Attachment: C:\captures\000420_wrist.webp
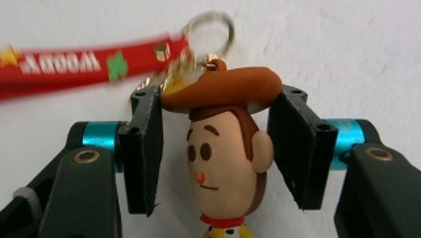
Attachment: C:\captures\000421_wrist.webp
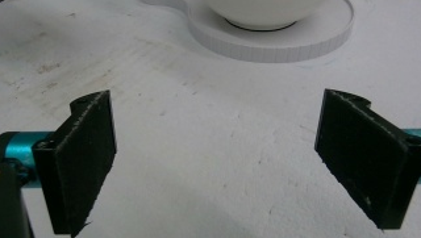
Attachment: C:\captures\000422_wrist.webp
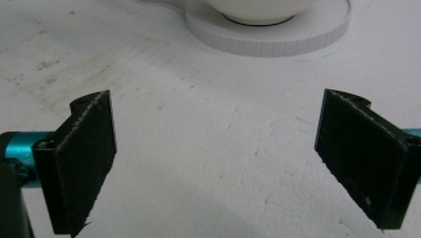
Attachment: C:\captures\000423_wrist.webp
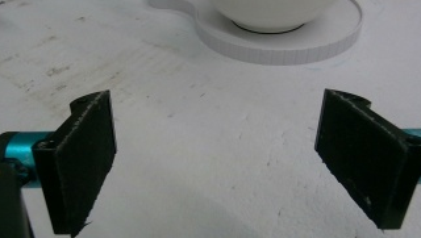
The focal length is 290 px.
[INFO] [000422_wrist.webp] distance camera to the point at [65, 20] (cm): 33.1
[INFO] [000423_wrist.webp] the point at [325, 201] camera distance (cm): 15.8
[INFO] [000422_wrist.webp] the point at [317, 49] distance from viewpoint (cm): 26.1
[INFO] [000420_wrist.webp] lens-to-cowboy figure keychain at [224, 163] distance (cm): 8.6
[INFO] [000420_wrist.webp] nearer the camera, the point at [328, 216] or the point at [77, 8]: point at [328, 216]
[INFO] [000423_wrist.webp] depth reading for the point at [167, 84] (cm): 24.0
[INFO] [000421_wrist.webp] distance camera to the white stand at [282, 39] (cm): 25.7
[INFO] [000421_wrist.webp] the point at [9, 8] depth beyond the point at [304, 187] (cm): 20.2
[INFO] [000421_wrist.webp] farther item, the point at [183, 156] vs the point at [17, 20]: point at [17, 20]
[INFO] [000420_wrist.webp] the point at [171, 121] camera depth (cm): 10.9
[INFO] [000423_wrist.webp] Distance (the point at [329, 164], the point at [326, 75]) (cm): 15.4
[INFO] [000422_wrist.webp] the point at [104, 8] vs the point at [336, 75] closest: point at [336, 75]
